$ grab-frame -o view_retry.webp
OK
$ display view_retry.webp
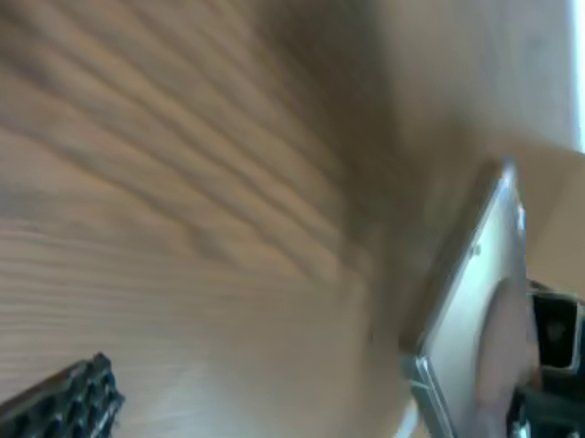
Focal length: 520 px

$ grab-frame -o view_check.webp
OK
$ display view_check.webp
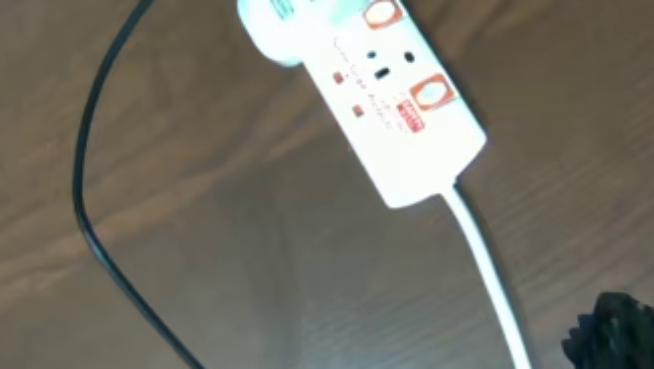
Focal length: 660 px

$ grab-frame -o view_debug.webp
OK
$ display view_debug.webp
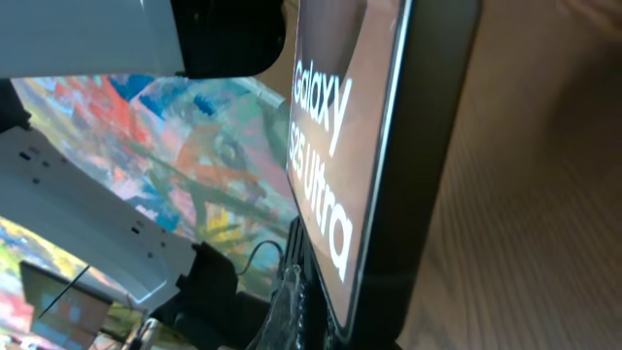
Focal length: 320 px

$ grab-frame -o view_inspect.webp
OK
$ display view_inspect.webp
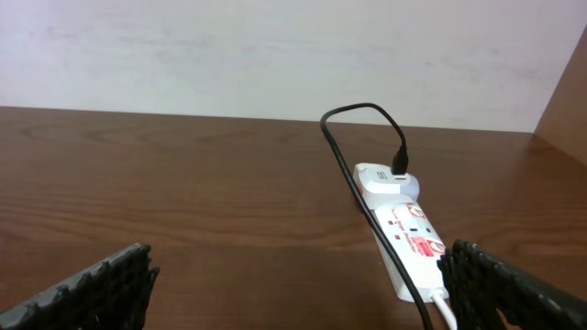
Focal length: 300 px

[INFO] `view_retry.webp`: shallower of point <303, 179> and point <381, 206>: Point <303, 179>
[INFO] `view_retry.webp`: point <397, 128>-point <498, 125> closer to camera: Point <397, 128>
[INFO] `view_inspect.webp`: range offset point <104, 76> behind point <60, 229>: 23.3 centimetres
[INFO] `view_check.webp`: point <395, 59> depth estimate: 37.3 centimetres
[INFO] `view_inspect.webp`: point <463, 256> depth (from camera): 8.8 centimetres
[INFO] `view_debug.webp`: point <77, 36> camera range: 18.1 centimetres
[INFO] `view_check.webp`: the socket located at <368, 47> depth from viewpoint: 37.3 centimetres
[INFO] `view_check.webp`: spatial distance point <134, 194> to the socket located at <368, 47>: 17.9 centimetres
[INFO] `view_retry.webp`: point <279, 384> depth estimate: 34.3 centimetres
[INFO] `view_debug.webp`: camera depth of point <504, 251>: 22.3 centimetres
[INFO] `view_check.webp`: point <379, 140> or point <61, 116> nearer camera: Point <379, 140>
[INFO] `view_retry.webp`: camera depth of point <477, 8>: 33.6 centimetres
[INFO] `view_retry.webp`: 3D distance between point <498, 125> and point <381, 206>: 20.2 centimetres
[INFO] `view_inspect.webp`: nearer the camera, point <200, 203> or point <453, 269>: Point <453, 269>
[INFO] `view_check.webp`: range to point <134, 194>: 42.0 centimetres
